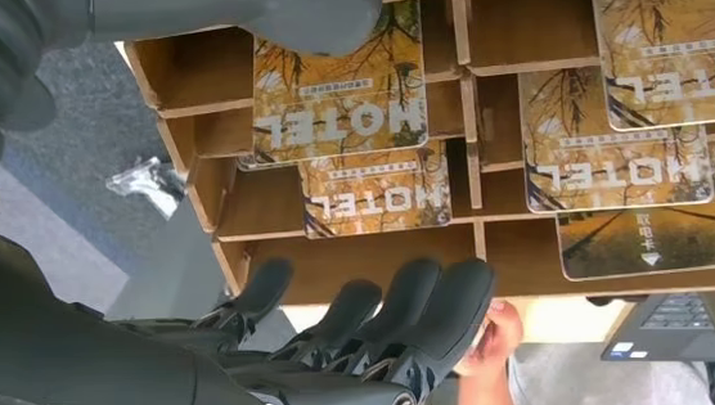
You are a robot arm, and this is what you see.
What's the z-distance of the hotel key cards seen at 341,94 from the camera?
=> about 16.3 cm
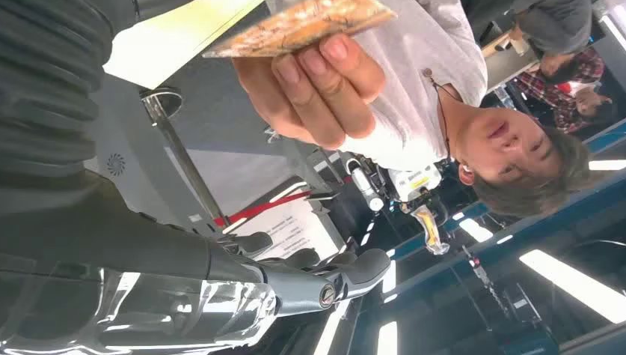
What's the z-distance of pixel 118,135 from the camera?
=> about 138.6 cm
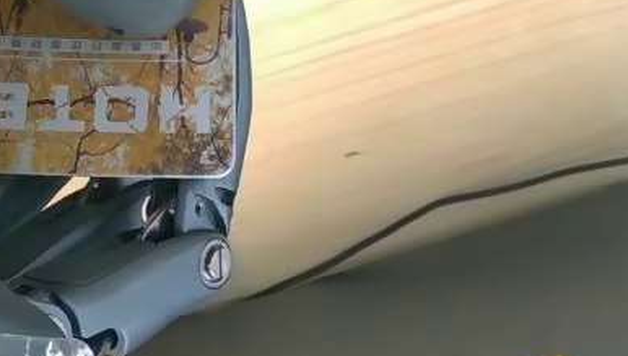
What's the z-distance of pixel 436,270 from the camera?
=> about 39.5 cm
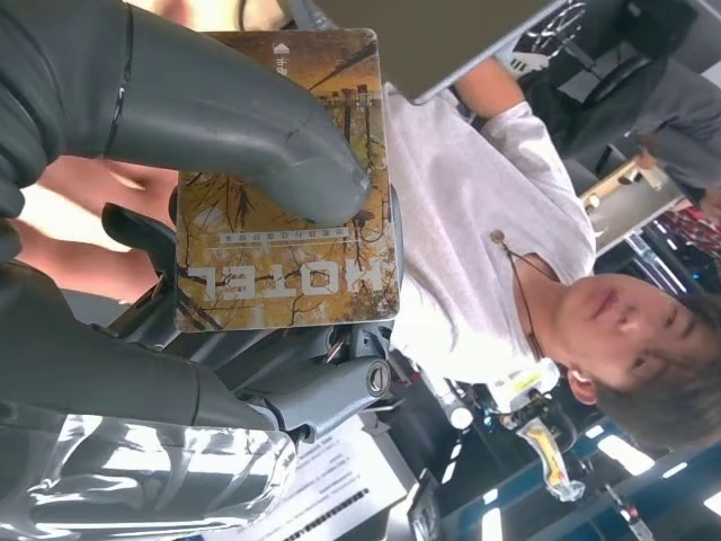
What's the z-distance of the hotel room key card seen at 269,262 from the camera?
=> about 12.1 cm
